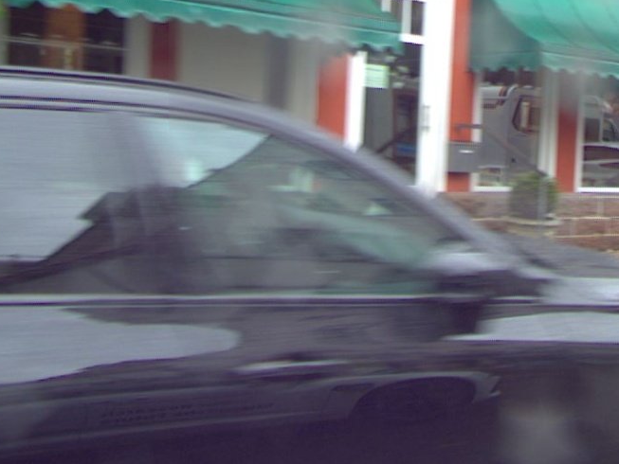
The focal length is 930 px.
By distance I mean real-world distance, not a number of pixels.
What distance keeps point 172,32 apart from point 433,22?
2958 mm

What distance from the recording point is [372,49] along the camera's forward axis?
8.10m

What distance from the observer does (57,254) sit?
215 centimetres

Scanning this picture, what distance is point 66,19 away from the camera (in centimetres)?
819

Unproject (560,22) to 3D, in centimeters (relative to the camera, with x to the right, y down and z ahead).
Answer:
(261, -210, 948)

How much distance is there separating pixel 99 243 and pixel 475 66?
7.88 meters

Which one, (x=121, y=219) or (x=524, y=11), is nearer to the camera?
(x=121, y=219)

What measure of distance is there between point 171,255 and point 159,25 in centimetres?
567

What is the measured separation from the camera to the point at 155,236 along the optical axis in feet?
7.16

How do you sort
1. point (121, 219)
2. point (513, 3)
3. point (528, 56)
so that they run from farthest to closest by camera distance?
point (513, 3)
point (528, 56)
point (121, 219)

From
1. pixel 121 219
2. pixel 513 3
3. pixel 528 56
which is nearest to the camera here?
pixel 121 219

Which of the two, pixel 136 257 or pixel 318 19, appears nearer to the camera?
pixel 136 257

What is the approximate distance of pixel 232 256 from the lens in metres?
2.27

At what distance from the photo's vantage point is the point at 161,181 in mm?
2280

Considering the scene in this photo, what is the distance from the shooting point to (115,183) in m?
2.12

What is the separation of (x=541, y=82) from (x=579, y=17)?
85 cm

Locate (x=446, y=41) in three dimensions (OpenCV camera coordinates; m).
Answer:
(1.39, -1.87, 9.30)

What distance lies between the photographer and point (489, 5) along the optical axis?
30.0ft

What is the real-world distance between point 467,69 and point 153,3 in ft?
13.4

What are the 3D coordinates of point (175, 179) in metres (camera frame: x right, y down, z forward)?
(-0.33, -0.13, 2.32)

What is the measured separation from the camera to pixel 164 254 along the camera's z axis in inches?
88.1

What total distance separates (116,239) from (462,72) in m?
7.67

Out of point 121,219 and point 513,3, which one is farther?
point 513,3
